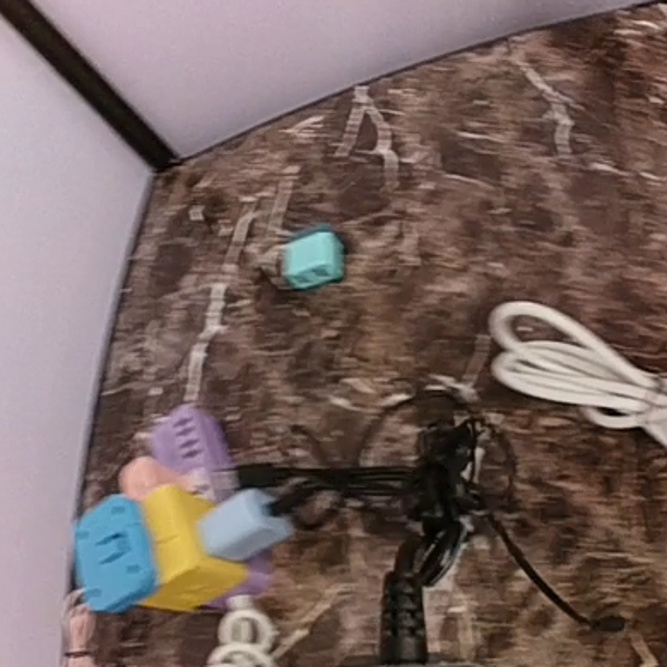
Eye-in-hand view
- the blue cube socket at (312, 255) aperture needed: 2.1 inches.
